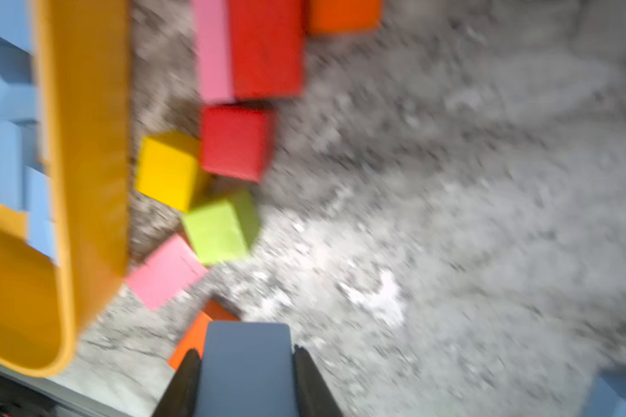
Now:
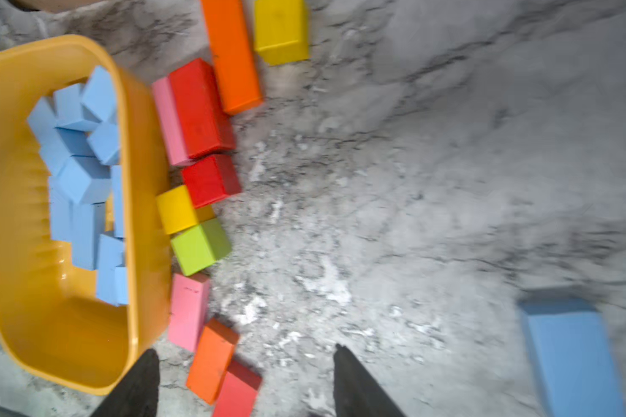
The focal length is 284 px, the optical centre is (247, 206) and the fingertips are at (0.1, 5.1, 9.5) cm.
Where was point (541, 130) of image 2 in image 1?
out of view
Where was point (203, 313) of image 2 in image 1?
[204, 294]
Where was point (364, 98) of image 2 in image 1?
[541, 73]
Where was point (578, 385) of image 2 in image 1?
out of view
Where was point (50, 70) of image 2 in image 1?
out of view
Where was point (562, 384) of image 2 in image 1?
out of view
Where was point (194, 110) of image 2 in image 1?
[264, 14]
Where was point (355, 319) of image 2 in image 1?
[400, 343]
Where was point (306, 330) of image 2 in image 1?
[334, 340]
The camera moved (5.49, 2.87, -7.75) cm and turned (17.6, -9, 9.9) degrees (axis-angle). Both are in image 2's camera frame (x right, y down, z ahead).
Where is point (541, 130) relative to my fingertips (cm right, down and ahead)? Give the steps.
Match in image 1: out of view, so can't triangulate
Depth ≈ 15.6 cm
Right of the camera ≈ 16.2 cm
Down from the camera ≈ -3.9 cm
From the fingertips = (right, down, depth) - fingertips = (16.2, -3.9, 15.6) - (0.1, 5.1, 9.5) = (16.1, -9.0, 6.1) cm
Is that point where the fingertips would close? no
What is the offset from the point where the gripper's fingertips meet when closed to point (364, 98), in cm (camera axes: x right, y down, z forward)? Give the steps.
Match in image 1: (541, 73)
Lens distortion: small
Without the rotation = (541, 73) rotated by (-17.6, 9, -9.9) degrees = (579, 101)
Disparity in x = 579 - 364 = 215 px
Pixels from centre = 579 - 247 = 332 px
Depth = (focal length * move right - pixels from centre * move ahead) / disparity = (284 * 5.49 - 332 * (-7.75)) / 215 = (1559.16 - (-2573)) / 215 = 4132.16 / 215 = 19.2 cm
Right of the camera ≈ 7.9 cm
Down from the camera ≈ -6.8 cm
From the fingertips = (right, down, depth) - fingertips = (7.9, -6.8, 19.2) - (0.1, 5.1, 9.5) = (7.8, -11.9, 9.7) cm
Is that point where the fingertips would close? no
